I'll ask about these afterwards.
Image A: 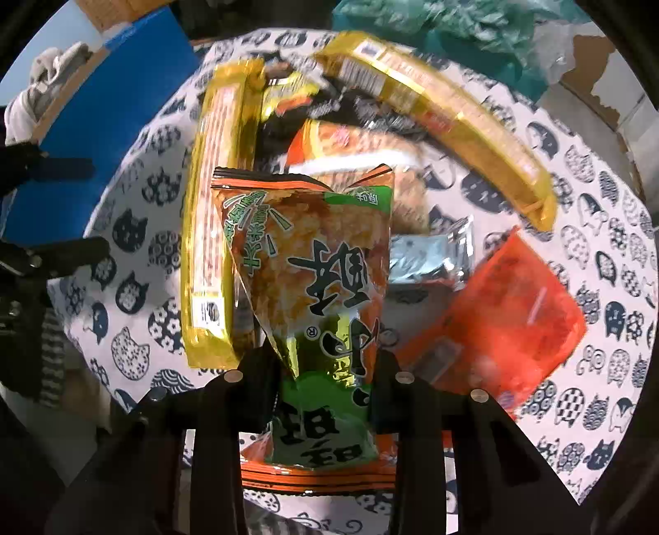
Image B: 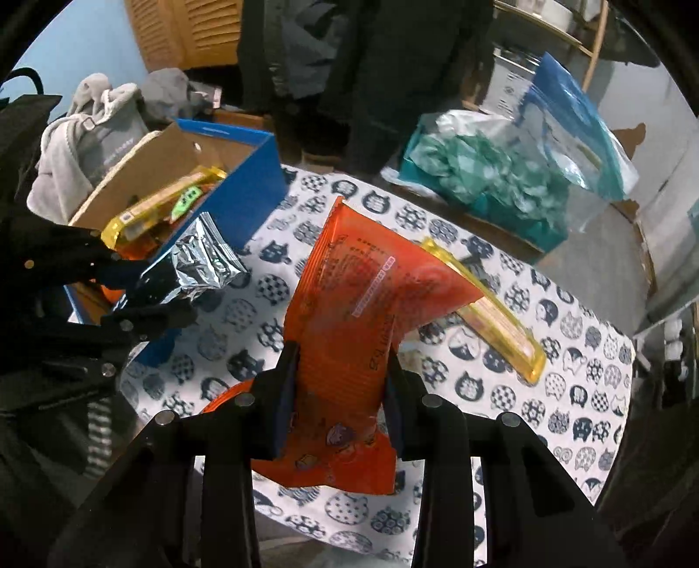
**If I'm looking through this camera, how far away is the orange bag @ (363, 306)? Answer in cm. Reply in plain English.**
It's 11 centimeters away.

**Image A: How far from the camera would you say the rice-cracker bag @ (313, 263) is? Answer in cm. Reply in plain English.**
Roughly 8 centimeters from the viewpoint.

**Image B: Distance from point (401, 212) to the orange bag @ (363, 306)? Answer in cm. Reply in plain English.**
About 27 centimeters apart.

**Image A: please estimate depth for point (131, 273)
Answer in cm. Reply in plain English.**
Roughly 17 centimeters.

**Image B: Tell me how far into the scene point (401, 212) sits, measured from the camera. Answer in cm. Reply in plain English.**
35 centimeters.

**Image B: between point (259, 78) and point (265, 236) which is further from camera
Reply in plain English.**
Point (259, 78), I'd say.

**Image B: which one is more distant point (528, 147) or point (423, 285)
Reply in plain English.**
It's point (528, 147).

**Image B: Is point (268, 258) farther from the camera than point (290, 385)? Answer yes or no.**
Yes

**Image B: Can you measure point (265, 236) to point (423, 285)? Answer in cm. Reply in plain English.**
Roughly 28 centimeters in a straight line.

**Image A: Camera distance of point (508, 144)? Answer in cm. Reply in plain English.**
Approximately 12 centimeters.

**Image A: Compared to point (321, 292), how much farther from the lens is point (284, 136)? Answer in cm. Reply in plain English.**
9 centimeters.

